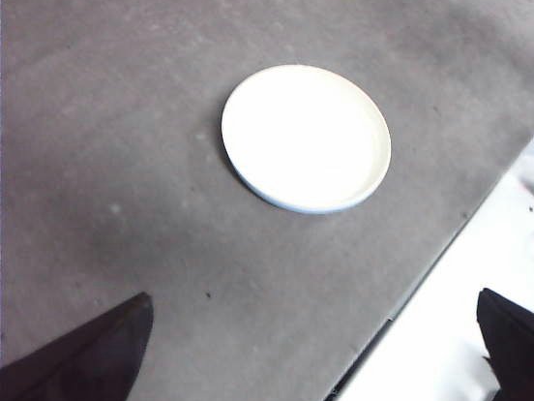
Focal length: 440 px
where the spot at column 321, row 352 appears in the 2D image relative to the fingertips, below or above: below
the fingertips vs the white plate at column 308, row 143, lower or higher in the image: lower
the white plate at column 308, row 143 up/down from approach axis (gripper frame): down by 56 mm
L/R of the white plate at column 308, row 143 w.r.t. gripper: left
